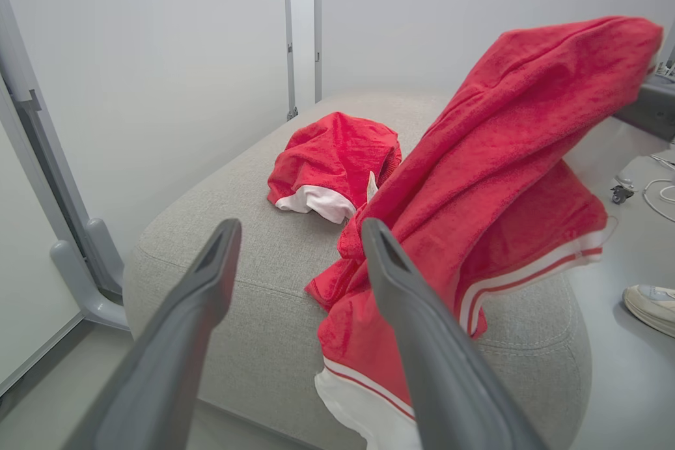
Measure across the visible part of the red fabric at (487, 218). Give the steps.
Actual size ≈ 26.6 cm
Opposite edges: (363, 373), (647, 21)
Apparent size = √((647 - 363)² + (373 - 21)²) = 452 px
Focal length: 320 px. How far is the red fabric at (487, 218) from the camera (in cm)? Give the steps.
Depth = focal length × actual size / apparent size = 320 × 26.6 / 452 = 18.8 cm
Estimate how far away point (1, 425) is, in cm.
51.0
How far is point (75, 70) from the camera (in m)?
0.56
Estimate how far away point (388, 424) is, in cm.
25.4
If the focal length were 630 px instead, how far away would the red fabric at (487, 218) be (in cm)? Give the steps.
Depth = focal length × actual size / apparent size = 630 × 26.6 / 452 = 37.1 cm
